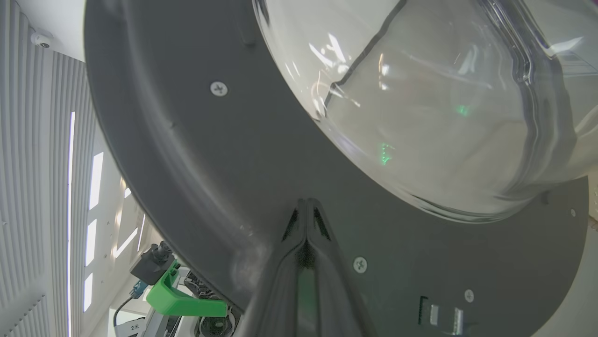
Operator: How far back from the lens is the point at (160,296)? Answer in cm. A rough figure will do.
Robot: 21
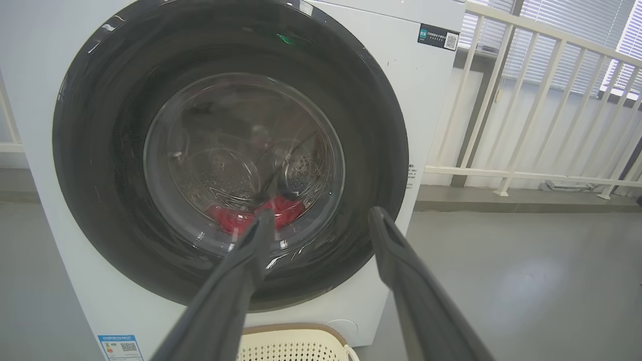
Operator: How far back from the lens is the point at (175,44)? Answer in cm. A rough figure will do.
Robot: 27
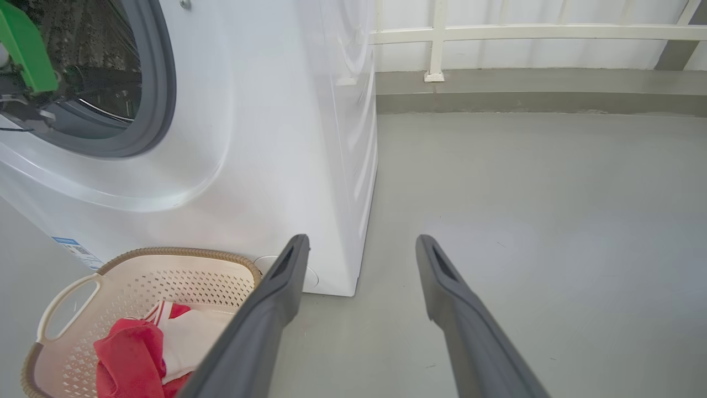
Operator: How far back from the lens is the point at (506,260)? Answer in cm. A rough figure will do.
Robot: 47
